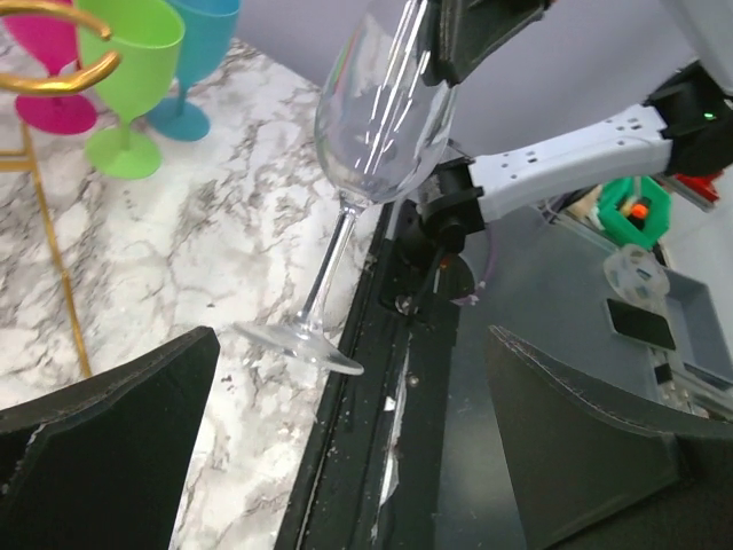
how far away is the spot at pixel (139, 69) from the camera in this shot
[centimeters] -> From where the picture was taken, the spot at pixel (139, 69) is about 38.1 cm away.
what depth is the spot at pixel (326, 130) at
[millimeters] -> Relative to the camera, the spot at pixel (326, 130) sits at a depth of 218 mm.
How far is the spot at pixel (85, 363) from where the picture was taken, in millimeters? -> The distance from the camera to the spot at pixel (85, 363) is 370 mm.
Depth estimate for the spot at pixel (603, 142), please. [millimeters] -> The camera is separated from the spot at pixel (603, 142) by 461 mm.
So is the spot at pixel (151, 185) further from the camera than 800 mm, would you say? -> No.
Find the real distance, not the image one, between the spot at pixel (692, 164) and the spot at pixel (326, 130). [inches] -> The segment joining the spot at pixel (692, 164) and the spot at pixel (326, 130) has a length of 16.5 in.
